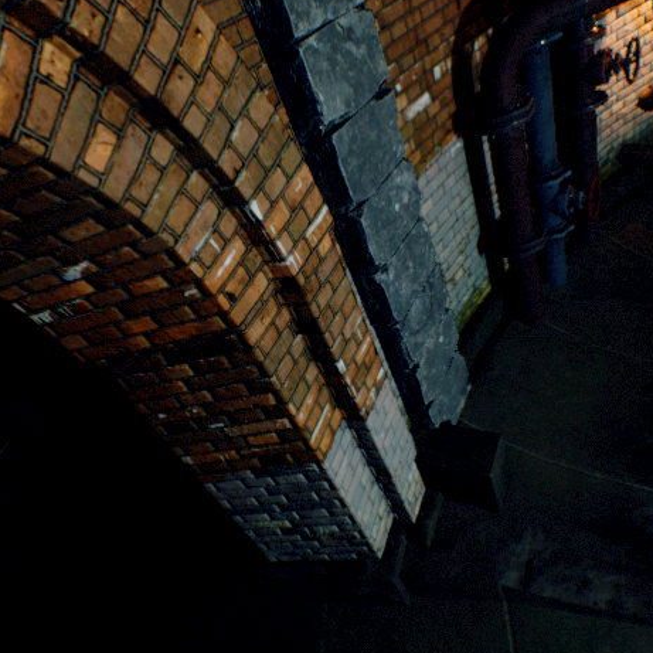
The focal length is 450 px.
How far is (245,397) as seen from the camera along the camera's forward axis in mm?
2187

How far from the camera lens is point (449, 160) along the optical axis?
341 centimetres

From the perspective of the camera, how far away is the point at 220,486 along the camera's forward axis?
2736mm

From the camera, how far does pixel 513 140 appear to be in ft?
10.6

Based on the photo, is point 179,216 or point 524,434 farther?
point 524,434

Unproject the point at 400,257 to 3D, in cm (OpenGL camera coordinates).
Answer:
(42, 40, -266)

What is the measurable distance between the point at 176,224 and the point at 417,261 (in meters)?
1.68

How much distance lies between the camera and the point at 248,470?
259cm

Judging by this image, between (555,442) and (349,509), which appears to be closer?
(349,509)

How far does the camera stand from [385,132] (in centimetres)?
243

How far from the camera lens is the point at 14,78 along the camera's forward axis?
108 centimetres

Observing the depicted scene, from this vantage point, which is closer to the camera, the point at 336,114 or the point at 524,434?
the point at 336,114

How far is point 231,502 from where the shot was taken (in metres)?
2.84

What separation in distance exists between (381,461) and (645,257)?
3.61 m

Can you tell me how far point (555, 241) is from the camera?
4176 millimetres

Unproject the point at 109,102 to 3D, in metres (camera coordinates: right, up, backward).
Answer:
(-0.66, 0.67, -1.32)

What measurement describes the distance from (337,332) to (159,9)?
1.48 metres

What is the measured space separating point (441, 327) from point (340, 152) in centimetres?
155

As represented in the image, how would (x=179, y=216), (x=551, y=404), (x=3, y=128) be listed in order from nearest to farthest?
(x=3, y=128) → (x=179, y=216) → (x=551, y=404)

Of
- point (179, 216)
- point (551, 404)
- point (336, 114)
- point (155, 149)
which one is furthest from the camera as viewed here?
point (551, 404)

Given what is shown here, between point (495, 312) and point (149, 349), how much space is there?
3176 millimetres

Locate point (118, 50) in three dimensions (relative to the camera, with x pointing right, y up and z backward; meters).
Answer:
(-0.58, 0.76, -1.21)

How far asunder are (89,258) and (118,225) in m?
0.23
